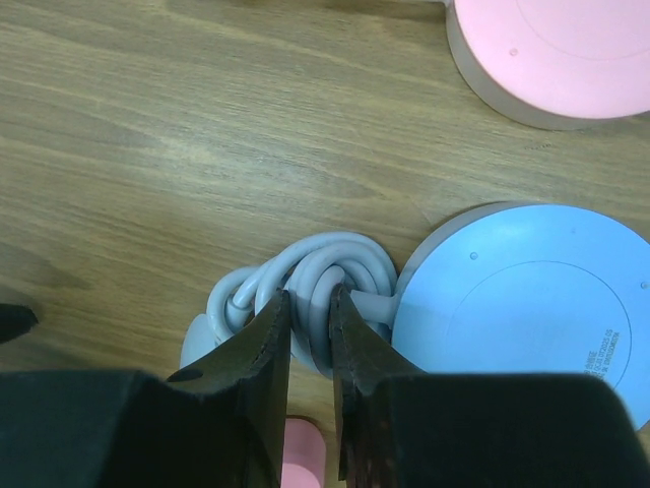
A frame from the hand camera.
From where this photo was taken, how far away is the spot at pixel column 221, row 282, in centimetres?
That's 16.8 cm.
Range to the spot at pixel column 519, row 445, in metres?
The depth is 0.031 m.
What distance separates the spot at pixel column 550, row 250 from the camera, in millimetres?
Looks like 137 mm.
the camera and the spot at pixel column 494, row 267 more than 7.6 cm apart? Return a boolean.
True
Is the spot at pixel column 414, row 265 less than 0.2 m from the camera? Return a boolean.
True
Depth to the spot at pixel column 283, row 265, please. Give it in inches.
It's about 6.2 in away.
